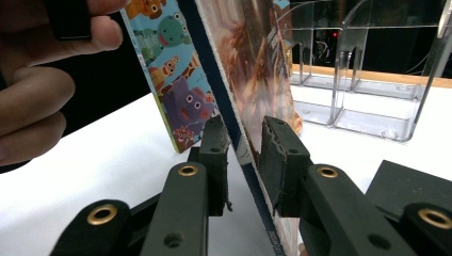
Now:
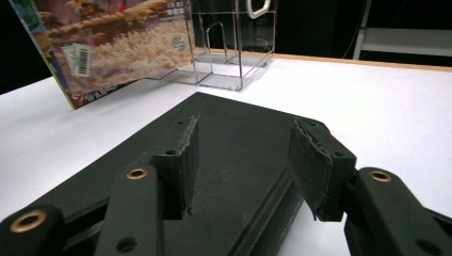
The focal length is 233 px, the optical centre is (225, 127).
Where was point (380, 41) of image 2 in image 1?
out of view
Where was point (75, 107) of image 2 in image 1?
[179, 150]
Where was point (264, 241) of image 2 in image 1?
out of view
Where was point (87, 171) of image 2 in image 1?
out of view
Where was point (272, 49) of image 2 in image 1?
[422, 75]
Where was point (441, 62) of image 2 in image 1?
out of view
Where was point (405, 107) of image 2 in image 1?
out of view
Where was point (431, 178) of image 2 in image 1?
out of view
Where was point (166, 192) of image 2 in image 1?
on the gripper
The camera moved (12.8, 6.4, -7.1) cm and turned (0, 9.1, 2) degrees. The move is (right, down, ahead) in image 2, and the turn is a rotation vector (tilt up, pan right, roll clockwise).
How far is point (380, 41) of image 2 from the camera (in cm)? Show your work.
In image 1: out of view, so can't triangulate
Depth ≈ 150.9 cm
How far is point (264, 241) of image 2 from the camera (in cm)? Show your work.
In image 1: out of view, so can't triangulate
Depth ≈ 12.7 cm
